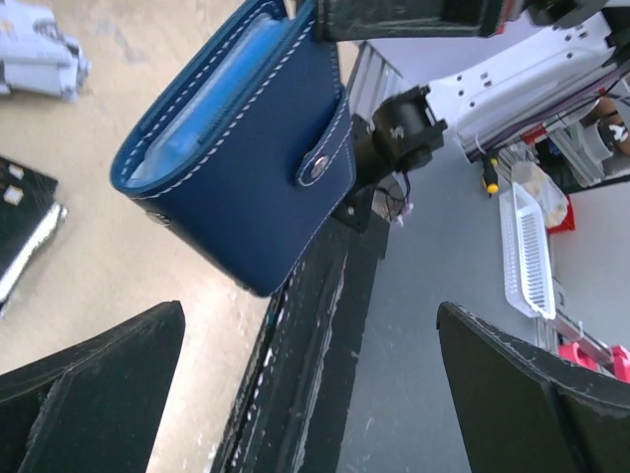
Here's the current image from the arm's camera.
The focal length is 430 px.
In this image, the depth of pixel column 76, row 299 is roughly 13.6 in.
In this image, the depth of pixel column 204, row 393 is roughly 14.9 in.
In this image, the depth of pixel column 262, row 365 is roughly 16.6 in.
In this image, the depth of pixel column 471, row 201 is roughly 31.4 in.
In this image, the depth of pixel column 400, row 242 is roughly 24.3 in.
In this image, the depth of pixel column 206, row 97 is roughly 4.5 in.
